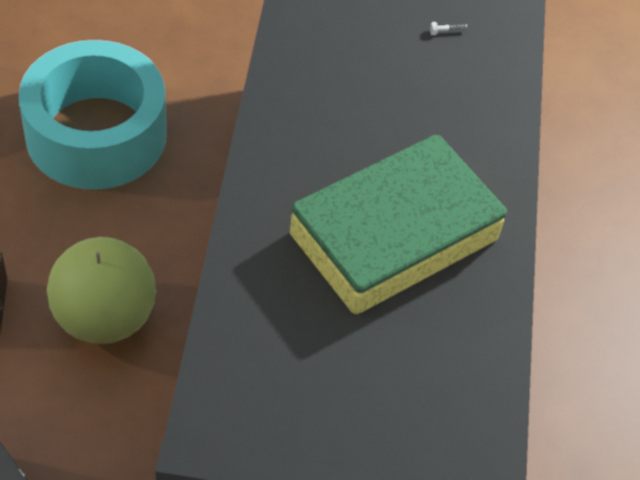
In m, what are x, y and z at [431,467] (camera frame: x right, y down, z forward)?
(0.051, 0.105, 0.592)

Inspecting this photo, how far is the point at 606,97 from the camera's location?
41.65 inches

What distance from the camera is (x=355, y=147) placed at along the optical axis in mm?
702

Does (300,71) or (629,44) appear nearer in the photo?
(300,71)

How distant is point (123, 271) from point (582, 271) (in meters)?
0.34

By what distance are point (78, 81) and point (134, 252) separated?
0.645 feet

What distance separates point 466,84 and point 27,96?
1.203 ft

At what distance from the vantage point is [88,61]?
98.1 cm

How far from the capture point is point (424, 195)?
0.65 m

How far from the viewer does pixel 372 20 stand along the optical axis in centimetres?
76.0

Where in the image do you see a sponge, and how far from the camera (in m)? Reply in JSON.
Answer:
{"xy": [396, 222], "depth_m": 0.642}

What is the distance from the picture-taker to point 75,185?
0.96 meters

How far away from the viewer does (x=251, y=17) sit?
1081 mm

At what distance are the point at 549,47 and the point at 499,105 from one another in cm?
38.1

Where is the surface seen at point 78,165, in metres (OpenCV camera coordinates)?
(-0.176, -0.054, 0.940)

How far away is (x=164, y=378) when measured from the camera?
0.87 metres

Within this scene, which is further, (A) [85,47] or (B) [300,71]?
(A) [85,47]

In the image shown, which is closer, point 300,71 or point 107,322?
point 300,71
